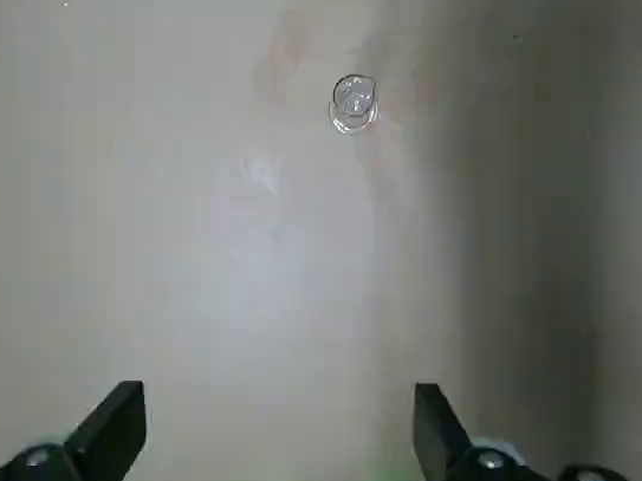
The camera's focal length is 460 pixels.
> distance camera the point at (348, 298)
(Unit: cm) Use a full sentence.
The camera sees the point at (348, 298) at a depth of 62.5 cm.
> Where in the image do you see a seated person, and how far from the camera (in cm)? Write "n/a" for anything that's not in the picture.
n/a
